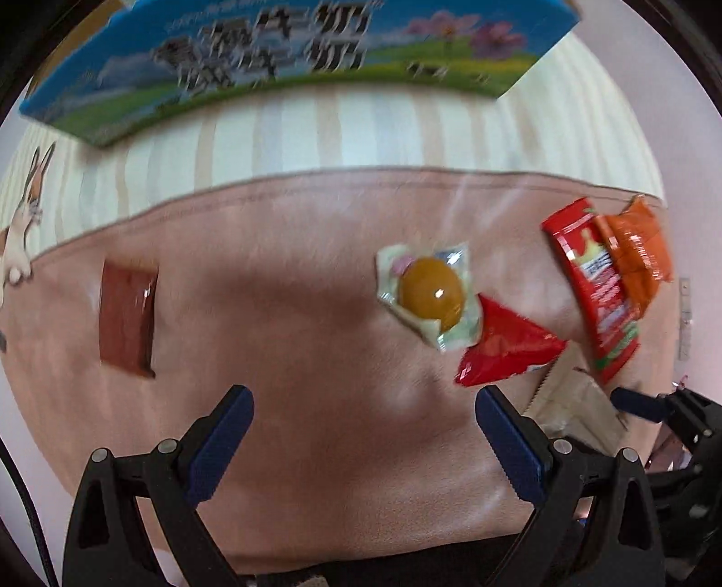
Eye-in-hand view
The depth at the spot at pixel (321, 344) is 16 cm.
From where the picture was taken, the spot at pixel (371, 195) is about 15 cm away.
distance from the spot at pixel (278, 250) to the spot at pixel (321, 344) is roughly 6 cm
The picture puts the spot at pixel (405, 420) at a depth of 16 cm.
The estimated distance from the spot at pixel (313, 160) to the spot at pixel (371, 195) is 4 cm.
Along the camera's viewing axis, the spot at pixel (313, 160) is 15 cm out.
